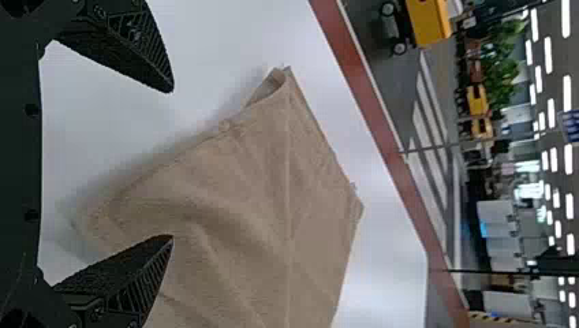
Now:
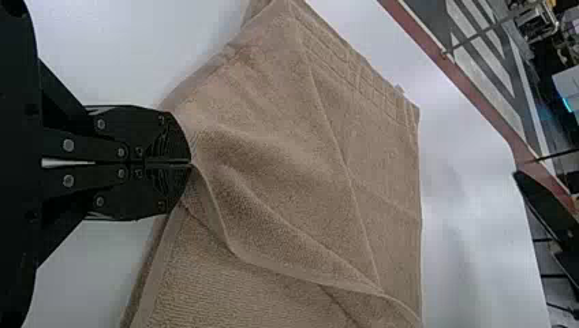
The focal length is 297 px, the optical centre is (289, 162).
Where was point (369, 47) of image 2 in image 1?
[339, 145]
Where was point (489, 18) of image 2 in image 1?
[443, 138]
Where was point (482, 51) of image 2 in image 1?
[431, 162]
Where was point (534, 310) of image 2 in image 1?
out of view
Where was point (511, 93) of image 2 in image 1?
[443, 205]
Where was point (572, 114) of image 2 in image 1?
[484, 239]
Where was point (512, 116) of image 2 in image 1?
[439, 225]
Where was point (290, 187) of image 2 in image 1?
[241, 251]
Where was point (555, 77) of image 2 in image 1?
[479, 203]
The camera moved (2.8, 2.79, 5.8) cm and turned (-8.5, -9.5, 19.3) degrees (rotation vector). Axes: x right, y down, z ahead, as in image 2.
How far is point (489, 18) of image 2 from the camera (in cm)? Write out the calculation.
In image 1: (443, 138)
Lens distortion: small
With the camera's turn undone = (443, 138) rotated by (8.5, 9.5, -19.3) degrees = (491, 22)
Shift in y = 22 - 18 = 4 px, too small to triangulate
Depth by eye ≈ 545.0 cm
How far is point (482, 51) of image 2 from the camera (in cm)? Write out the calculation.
In image 1: (431, 162)
Lens distortion: small
With the camera's turn undone = (431, 162) rotated by (8.5, 9.5, -19.3) degrees = (484, 54)
Shift in y = 54 - 51 = 3 px, too small to triangulate
Depth by eye ≈ 429.8 cm
